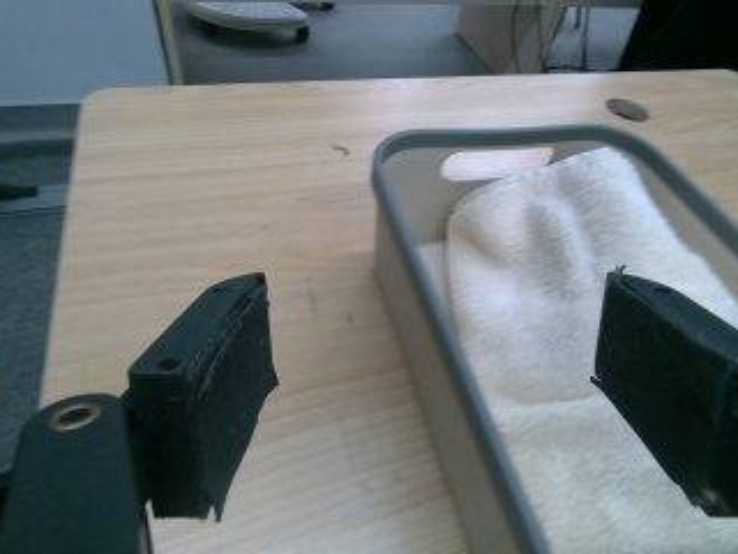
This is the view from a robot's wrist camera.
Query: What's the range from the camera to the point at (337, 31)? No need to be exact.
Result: 207 centimeters.
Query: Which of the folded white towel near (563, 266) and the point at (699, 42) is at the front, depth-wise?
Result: The folded white towel near (563, 266).
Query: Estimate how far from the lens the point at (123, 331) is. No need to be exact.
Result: 29 centimeters.
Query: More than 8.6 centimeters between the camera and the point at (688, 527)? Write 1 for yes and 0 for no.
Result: 1
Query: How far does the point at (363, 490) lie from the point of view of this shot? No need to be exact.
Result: 25 centimeters.
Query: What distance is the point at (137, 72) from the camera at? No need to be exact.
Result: 136 centimeters.
